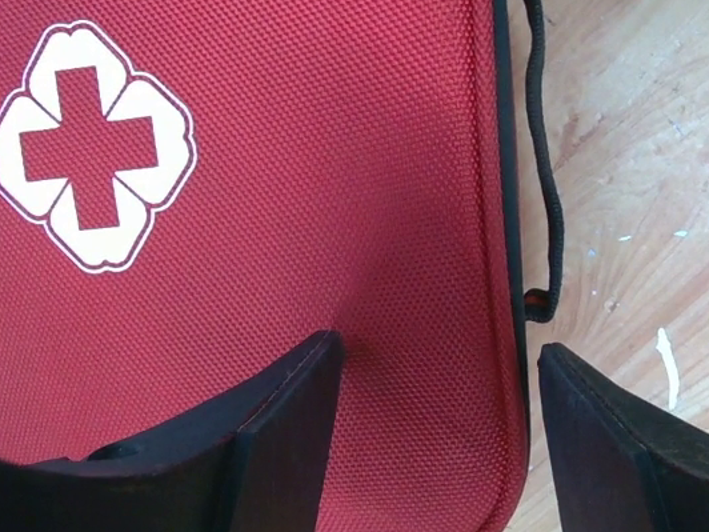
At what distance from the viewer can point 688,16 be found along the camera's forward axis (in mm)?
196

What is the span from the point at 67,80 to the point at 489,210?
118 millimetres

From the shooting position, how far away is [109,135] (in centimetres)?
16.5

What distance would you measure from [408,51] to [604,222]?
0.399 feet

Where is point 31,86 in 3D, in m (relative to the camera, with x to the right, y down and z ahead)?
(-0.086, -0.049, 0.170)

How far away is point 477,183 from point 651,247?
0.380ft

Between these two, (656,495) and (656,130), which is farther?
(656,130)

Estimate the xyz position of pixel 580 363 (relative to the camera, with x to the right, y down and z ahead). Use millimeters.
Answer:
(48, 21, 117)

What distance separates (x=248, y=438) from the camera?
0.08 metres

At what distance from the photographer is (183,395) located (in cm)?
17.2

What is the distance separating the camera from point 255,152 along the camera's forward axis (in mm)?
153

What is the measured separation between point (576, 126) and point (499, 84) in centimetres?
9.7

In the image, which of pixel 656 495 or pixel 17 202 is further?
pixel 17 202

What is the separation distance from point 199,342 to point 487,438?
0.273 feet

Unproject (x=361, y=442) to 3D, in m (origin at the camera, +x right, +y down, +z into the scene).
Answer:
(0.002, 0.048, 0.157)

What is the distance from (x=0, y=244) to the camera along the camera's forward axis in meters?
0.18

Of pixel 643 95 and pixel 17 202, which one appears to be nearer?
pixel 17 202

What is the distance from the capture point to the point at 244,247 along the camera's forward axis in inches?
6.22

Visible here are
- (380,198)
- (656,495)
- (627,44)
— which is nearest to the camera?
(656,495)

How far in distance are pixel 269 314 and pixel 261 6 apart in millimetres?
77

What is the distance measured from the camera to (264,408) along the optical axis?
0.316 ft

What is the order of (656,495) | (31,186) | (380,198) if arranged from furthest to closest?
1. (31,186)
2. (380,198)
3. (656,495)

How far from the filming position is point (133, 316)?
0.566 ft
